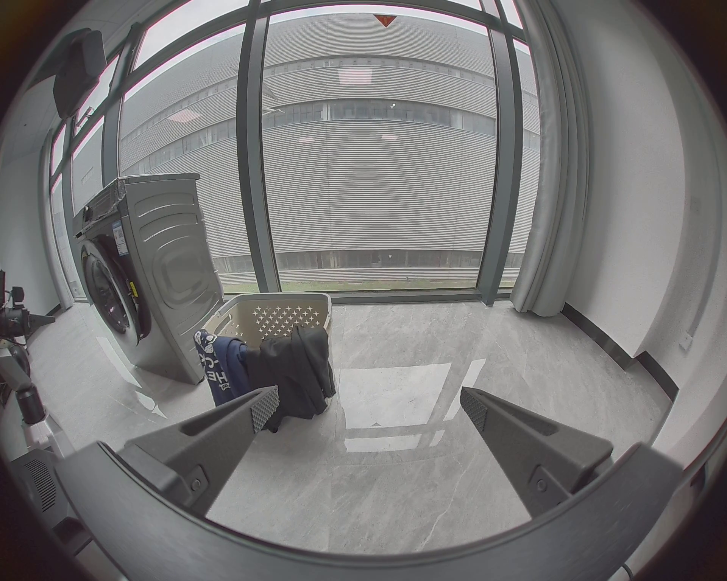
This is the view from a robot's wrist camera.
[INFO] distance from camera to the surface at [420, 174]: 1023mm
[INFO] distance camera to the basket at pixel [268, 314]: 692mm
